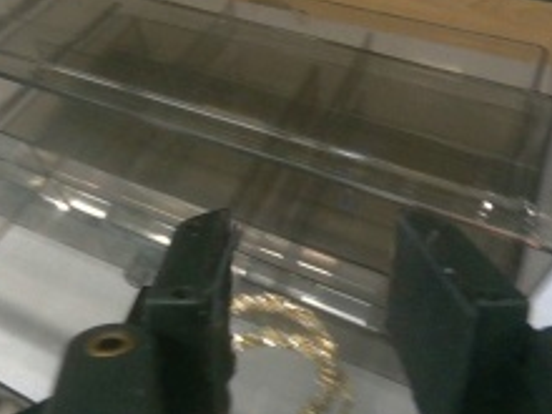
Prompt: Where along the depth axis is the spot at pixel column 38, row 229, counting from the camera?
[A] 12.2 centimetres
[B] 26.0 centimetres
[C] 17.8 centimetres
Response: B

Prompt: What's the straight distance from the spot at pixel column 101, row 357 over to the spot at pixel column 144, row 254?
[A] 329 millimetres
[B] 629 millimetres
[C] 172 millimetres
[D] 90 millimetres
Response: C

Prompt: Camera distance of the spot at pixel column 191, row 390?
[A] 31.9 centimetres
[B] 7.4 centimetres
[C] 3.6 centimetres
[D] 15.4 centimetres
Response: B

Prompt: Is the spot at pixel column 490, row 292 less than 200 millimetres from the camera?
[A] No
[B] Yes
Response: B

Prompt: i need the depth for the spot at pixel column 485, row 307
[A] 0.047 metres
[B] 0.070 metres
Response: B

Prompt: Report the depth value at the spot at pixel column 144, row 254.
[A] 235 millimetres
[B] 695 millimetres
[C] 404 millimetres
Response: A

